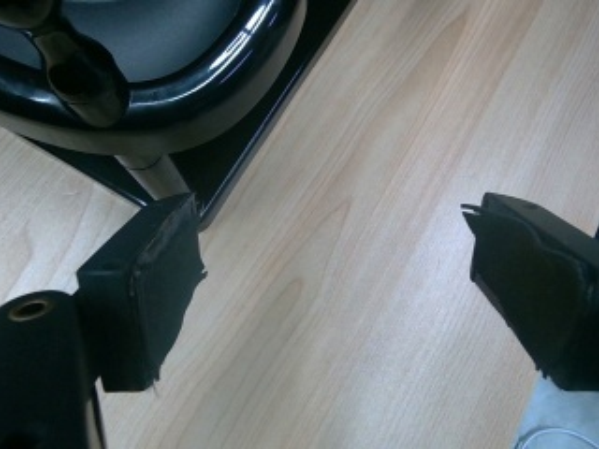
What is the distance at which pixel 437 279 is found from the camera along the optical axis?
207 millimetres

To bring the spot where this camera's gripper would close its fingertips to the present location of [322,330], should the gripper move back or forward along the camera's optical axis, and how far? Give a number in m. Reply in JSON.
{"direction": "forward", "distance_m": 0.088}

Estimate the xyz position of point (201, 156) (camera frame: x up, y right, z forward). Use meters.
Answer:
(0.035, -0.050, 0.209)

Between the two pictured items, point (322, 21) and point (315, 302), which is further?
point (322, 21)

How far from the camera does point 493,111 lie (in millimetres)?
233

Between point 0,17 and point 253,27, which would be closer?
point 0,17

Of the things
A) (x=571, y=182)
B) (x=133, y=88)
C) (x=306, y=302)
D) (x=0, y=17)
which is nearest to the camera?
(x=0, y=17)

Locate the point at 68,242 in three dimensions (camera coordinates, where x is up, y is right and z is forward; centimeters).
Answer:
(-0.9, -11.5, 20.4)

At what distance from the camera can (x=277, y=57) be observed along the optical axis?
4.85 inches

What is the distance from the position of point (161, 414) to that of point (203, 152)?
12.7cm

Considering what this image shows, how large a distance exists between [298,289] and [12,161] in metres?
0.16

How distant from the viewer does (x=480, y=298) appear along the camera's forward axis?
0.21m

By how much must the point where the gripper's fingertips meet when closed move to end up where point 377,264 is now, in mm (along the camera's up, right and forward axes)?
(-19, 28, 97)

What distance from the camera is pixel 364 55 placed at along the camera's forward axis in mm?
238

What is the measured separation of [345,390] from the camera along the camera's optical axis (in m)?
0.19

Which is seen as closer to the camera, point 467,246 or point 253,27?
point 253,27

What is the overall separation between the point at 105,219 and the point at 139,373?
0.505 feet

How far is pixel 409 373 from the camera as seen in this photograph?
7.70 inches

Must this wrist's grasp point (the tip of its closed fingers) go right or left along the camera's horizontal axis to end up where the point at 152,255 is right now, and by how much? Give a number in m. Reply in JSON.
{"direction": "left", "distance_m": 0.040}

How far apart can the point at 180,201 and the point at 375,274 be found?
131mm

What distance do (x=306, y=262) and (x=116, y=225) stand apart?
0.320ft

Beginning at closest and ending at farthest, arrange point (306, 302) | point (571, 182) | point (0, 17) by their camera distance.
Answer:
1. point (0, 17)
2. point (306, 302)
3. point (571, 182)

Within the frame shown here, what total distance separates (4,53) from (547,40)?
279mm

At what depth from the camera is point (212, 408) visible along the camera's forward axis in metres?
0.19

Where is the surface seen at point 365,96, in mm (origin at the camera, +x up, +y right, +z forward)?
(73, 38, 231)

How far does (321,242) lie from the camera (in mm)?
209

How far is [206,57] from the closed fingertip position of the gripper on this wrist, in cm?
6.1
